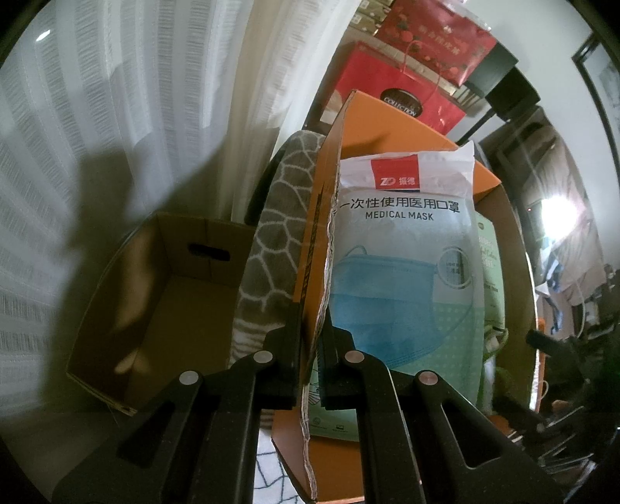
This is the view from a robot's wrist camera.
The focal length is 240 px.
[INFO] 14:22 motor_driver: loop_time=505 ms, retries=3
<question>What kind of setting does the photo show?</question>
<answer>It is an indoor room with a pale curtain along one side.</answer>
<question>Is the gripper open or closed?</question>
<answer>Nearly closed, with a small gap</answer>
<question>Give me the range from the camera to the mask pack at (x=407, y=264). Roughly is fine.</question>
<answer>approx. 169 mm</answer>
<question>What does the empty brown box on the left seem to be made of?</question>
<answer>It seems to be made of cardboard.</answer>
<question>Give me the direct distance from the mask pack at (x=407, y=264) to pixel (x=312, y=55). Roughly is fine.</question>
<answer>approx. 230 mm</answer>
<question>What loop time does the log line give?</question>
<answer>The log line gives a loop time of 505 ms.</answer>
<question>What depth would a depth sensor at the camera report for the open brown cardboard box at (x=163, y=295)? Roughly is fine.</question>
<answer>approx. 419 mm</answer>
